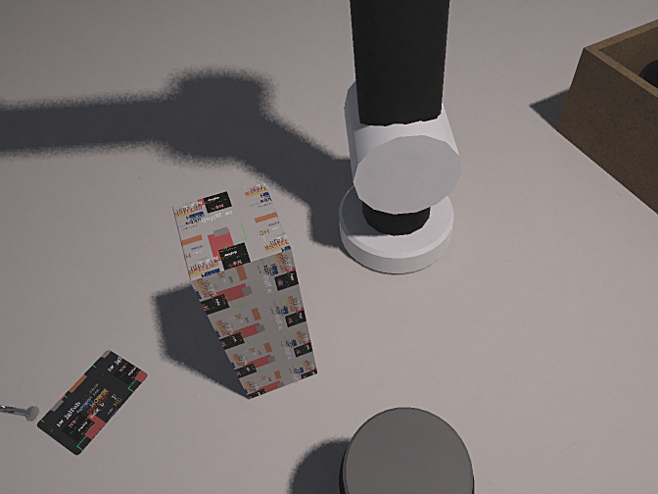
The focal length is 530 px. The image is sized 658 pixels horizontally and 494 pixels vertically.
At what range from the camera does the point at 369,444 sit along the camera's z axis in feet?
1.04

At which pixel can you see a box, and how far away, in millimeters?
[248, 285], 359 millimeters

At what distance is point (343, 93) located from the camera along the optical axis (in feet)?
2.49

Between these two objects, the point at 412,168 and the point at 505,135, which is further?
the point at 505,135

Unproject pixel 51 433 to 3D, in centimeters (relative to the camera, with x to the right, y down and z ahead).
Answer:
(-24.4, 16.5, 48.2)

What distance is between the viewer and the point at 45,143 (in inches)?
28.81

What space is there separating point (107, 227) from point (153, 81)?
284 mm

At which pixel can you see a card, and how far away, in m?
[91, 402], 0.497 m

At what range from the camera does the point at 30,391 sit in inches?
20.08

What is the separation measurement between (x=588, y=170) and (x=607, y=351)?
0.821 ft

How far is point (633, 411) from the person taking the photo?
0.45 meters

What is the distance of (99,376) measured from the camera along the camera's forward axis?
1.682ft

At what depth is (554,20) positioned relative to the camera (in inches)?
33.25

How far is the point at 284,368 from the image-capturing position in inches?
18.31

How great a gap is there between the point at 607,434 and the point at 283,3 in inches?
32.53

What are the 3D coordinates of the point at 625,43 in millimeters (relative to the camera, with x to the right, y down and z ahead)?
(349, -239, 598)

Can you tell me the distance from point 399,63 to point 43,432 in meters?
0.44
